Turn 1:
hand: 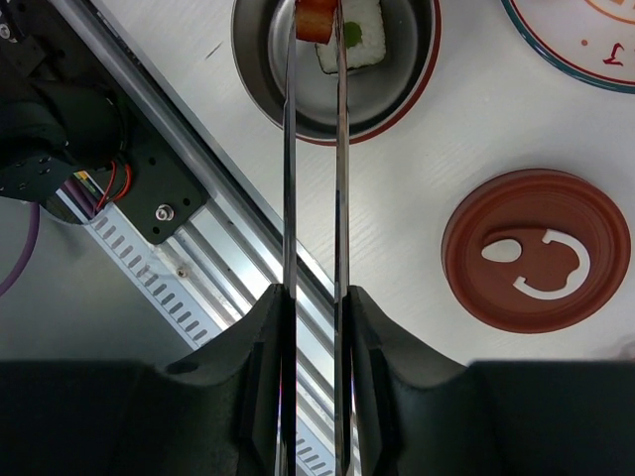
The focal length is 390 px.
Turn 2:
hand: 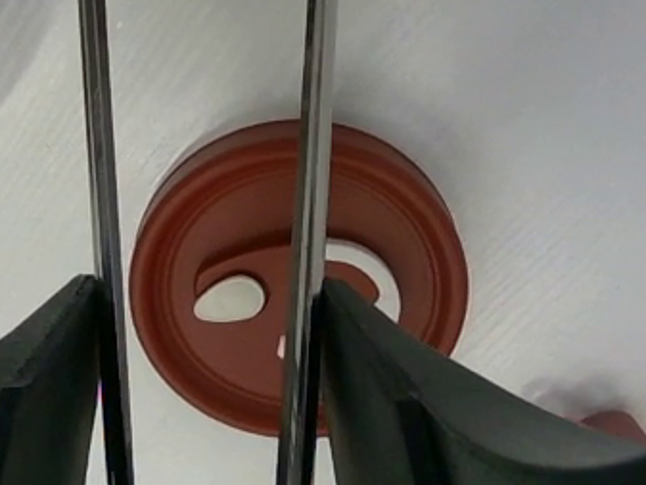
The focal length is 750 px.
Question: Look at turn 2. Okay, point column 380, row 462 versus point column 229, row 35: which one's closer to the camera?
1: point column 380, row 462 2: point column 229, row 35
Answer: 1

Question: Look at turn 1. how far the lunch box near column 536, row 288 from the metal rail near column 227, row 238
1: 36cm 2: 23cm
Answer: 2

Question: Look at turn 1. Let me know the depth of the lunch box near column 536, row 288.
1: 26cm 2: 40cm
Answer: 1

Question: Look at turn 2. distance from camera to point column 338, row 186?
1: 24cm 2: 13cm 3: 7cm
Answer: 1

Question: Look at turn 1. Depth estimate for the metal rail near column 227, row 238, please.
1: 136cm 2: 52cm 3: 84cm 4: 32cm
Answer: 4

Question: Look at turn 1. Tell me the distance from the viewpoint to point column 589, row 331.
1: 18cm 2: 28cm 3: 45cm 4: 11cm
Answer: 2

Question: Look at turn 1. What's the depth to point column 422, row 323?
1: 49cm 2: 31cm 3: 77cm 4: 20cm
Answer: 2

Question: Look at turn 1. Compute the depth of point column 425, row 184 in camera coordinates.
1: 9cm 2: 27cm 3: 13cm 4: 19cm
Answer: 2

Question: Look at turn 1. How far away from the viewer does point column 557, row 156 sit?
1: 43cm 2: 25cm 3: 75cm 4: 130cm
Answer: 2

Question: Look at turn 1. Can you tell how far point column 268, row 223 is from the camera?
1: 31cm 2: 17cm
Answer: 1

